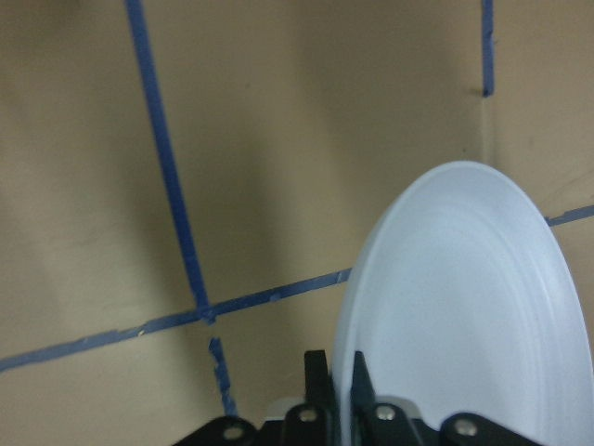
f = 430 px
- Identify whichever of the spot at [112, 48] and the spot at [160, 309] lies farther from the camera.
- The spot at [160, 309].
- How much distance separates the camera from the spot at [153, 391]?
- Around 330 mm.
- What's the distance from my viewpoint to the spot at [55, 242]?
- Around 289 mm.
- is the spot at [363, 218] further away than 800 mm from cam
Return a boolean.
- False
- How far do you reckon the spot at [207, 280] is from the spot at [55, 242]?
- Around 105 mm.
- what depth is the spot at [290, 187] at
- Around 315 mm.
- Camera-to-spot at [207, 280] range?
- Around 318 mm.
